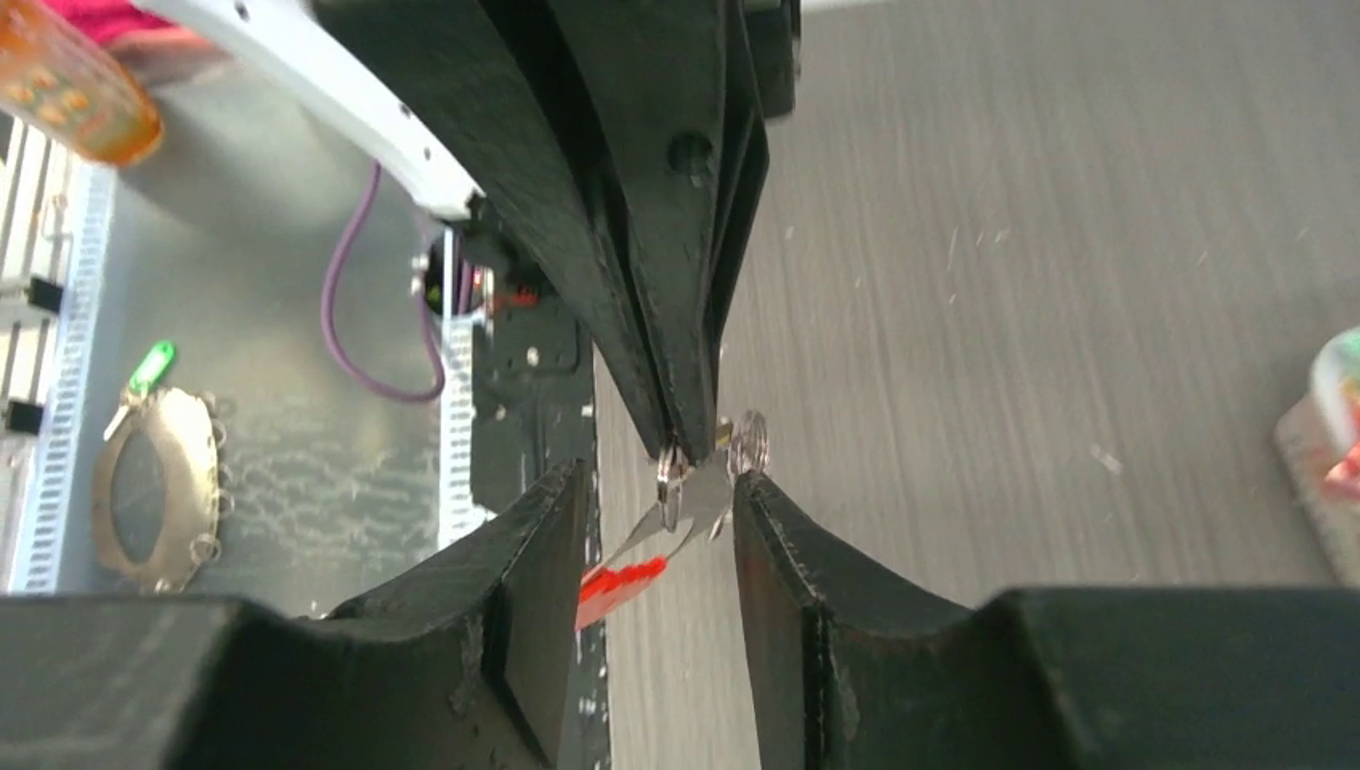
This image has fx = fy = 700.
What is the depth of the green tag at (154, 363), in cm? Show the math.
True size ≈ 5.3 cm
Edges: (134, 391), (172, 341)
Size in pixels = √((172 − 134)² + (391 − 341)²) = 63 px
Depth = focal length × true size / size in pixels = 700 × 5.3 / 63 = 58.9 cm
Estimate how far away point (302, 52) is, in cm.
35.4
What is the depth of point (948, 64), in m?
0.59
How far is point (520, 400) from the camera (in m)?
0.56
